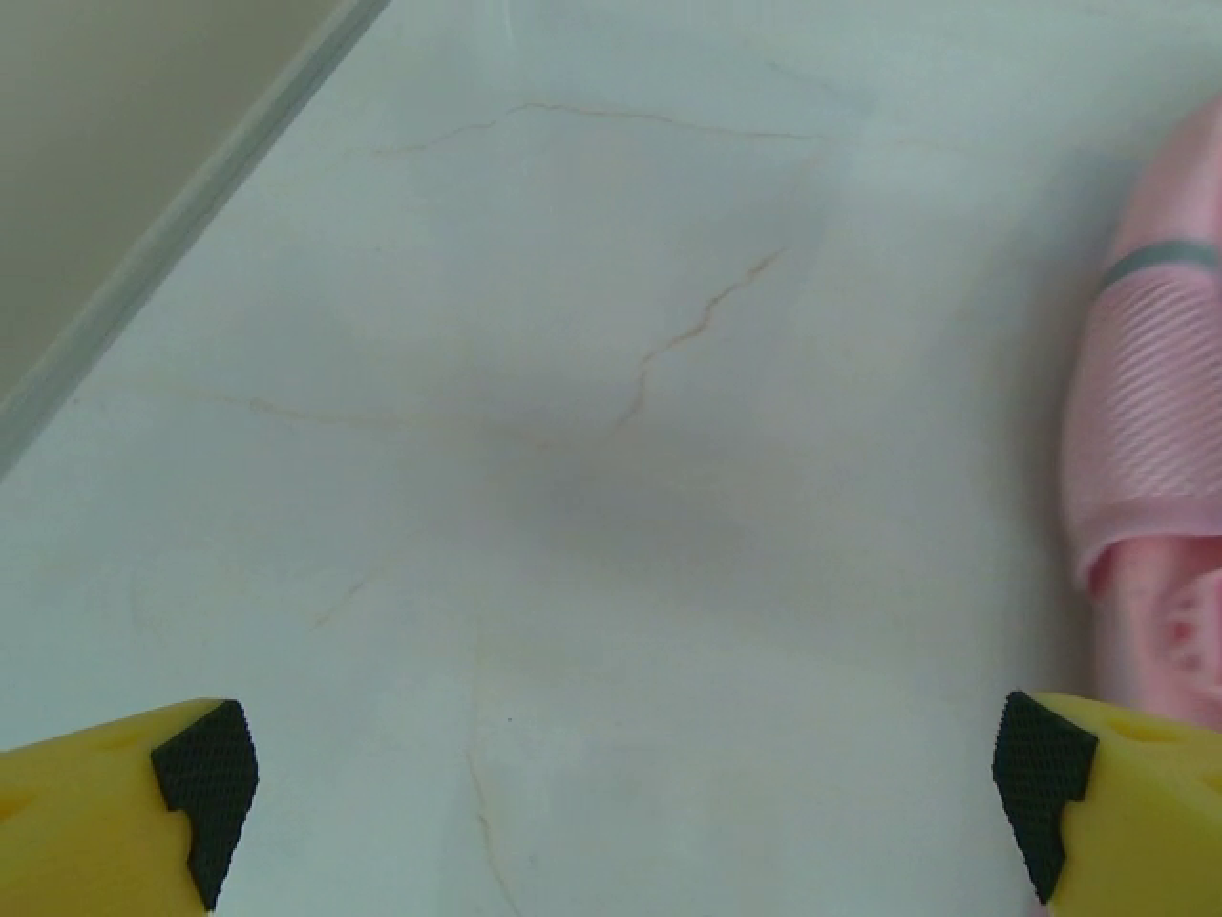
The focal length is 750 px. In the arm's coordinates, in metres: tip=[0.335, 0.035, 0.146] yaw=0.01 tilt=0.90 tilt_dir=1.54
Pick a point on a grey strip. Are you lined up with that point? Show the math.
Grey strip: at (1165, 253)
Going straight down, the gripper lands at: (604, 781)
Gap right in the image ≈ 0.157 m
Gap up in the image ≈ 0.131 m
Image right, in the arm's axes = (cos(yaw), sin(yaw)) = (cos(0.01), sin(0.01)) = (1.000, 0.010)
Image up, in the arm's axes = (-sin(yaw), cos(yaw)) = (-0.010, 1.000)
Move = gap right × image right + gap up × image up = 0.157 × (1.000, 0.010) + 0.131 × (-0.010, 1.000) = (0.156, 0.133) m
Target = tip + move = (0.335, 0.035) + (0.156, 0.133) = (0.491, 0.168) m
Length of the move = √(0.156² + 0.133²) = 0.205 m
Lined up (within 0.02 m)? 0.205 ≥ 0.02, so no
